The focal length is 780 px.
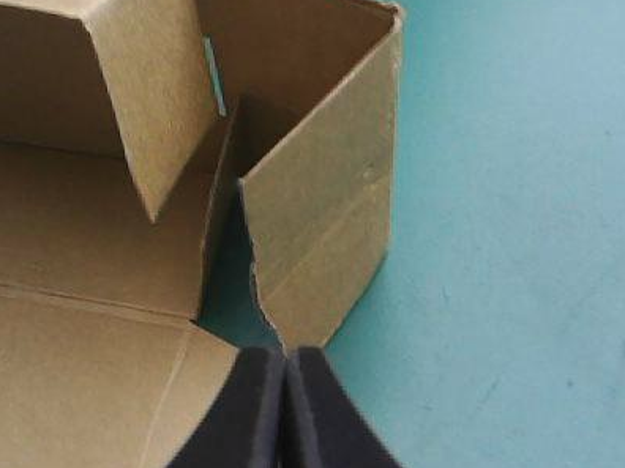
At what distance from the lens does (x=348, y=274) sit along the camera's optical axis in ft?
1.29

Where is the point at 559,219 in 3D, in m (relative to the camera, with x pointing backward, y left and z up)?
(-0.458, -0.141, 0.009)

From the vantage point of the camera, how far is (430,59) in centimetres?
52.8

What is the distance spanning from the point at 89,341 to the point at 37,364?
0.098 ft

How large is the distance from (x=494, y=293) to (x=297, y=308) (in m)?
0.13

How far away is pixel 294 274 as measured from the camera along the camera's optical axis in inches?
13.30

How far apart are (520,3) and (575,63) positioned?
6.5 cm

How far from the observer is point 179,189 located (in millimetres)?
479

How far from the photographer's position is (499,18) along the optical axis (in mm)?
545

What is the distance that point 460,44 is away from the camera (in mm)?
533

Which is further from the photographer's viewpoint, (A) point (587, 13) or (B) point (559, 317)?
(A) point (587, 13)

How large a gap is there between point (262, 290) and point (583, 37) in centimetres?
33.2

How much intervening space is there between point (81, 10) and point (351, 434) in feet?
0.79

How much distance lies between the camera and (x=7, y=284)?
0.45m

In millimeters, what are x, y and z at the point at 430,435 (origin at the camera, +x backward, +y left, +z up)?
(-395, -58, -99)

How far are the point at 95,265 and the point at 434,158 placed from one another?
215 millimetres

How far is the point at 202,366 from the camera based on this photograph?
16.44 inches

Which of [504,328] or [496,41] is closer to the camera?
[504,328]

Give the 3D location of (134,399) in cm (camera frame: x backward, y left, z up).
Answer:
(-41.0, 9.3, -8.7)

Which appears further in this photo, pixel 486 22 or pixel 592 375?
pixel 486 22

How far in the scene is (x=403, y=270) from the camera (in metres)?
0.44
